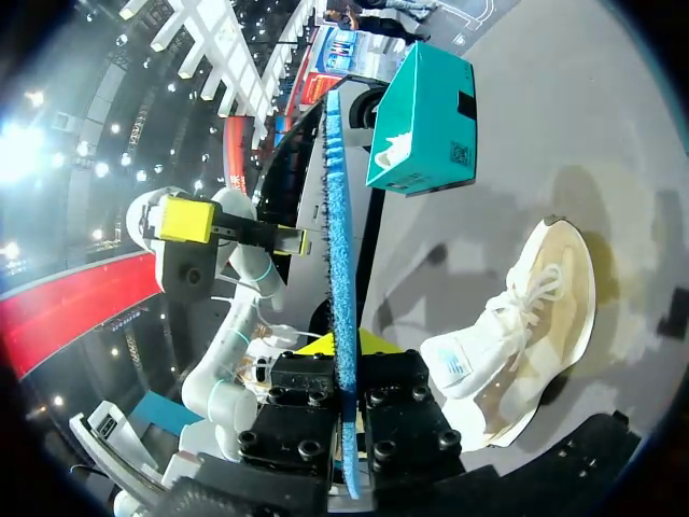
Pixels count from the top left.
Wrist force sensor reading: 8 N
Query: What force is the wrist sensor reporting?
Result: The wrist sensor is reporting a force of 8 N.
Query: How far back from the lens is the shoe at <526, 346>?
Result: about 0.137 metres
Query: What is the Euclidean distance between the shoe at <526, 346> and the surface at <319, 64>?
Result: about 6.862 metres
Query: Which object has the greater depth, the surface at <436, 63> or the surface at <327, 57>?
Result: the surface at <327, 57>
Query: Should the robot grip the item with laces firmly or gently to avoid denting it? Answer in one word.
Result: Gently
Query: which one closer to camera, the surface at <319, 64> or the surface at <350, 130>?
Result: the surface at <350, 130>
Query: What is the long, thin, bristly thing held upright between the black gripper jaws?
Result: A brush
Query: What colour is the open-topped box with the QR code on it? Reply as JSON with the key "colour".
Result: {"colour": "teal"}
